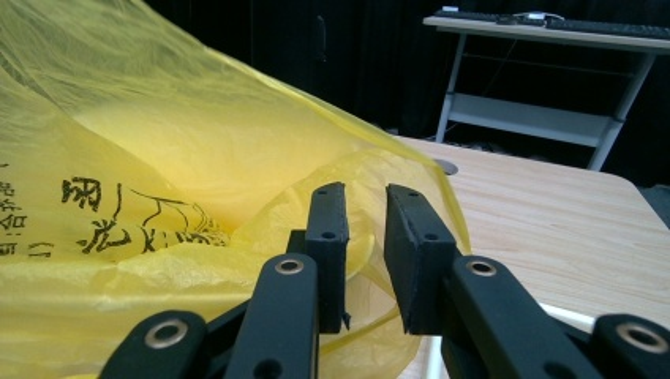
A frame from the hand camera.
How far off is pixel <297, 59> from whoever took this picture?
(a) 0.69 meters
(b) 1.51 meters
(c) 3.32 meters
(b) 1.51 meters
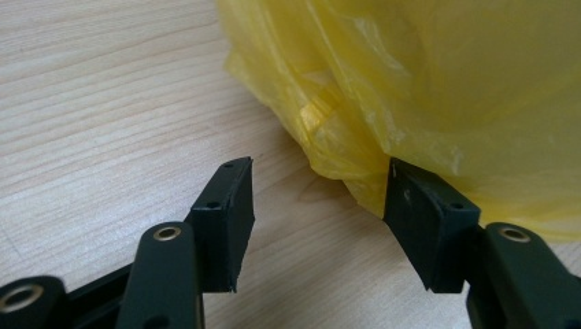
How far off is pixel <150, 306> from whoever took this picture?
(a) 0.02 meters
(b) 0.05 meters
(c) 0.03 meters
(b) 0.05 meters
